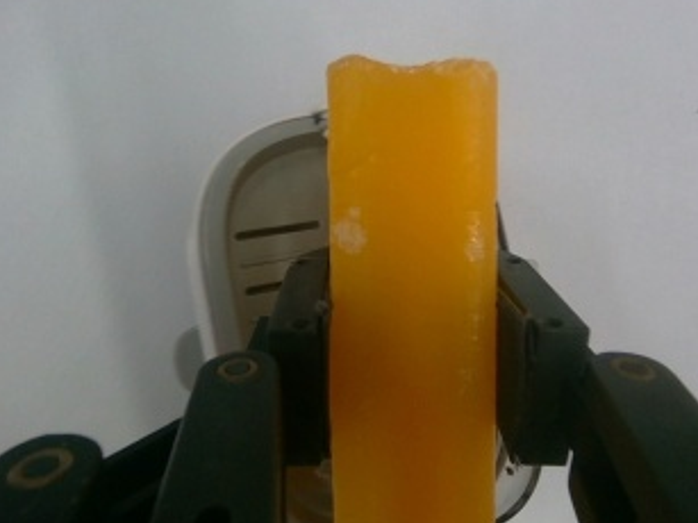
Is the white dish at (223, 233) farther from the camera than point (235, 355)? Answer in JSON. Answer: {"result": true}
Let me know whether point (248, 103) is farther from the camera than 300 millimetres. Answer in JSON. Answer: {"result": false}
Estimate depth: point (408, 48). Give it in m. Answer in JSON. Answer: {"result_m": 0.193}
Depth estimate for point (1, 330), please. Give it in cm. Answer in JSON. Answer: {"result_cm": 18.5}
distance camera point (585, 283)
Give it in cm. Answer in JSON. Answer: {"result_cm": 19.0}
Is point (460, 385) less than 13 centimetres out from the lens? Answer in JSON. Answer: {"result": true}
